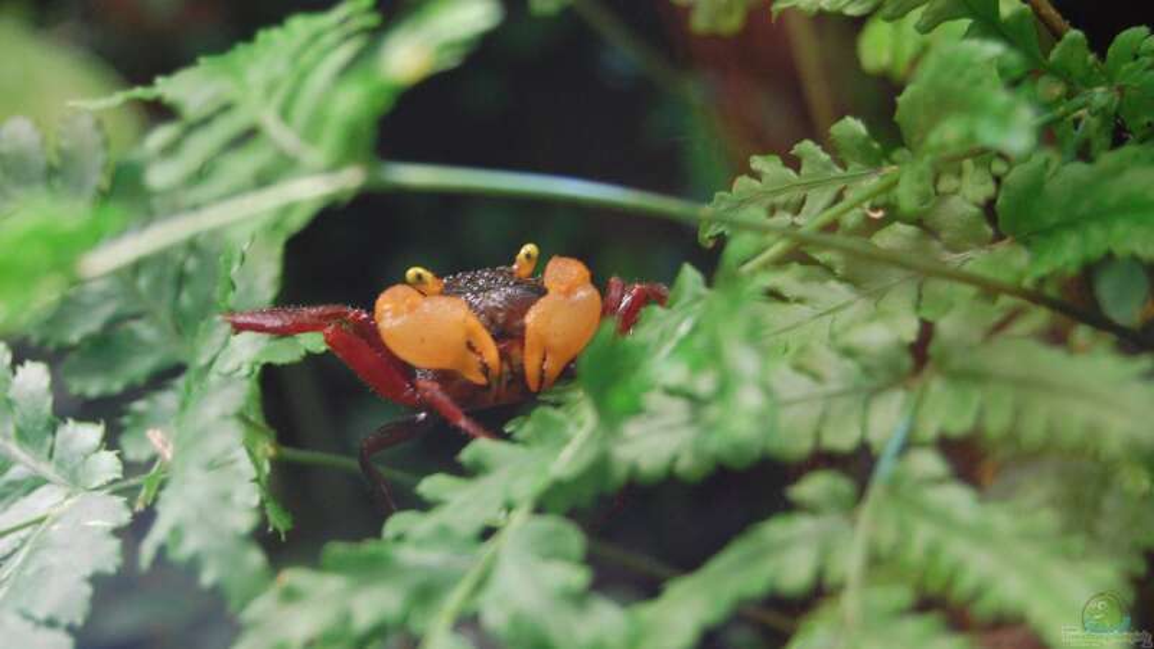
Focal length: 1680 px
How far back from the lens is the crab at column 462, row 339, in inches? 7.1 inches
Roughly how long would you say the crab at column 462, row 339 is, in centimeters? 4.7 centimeters
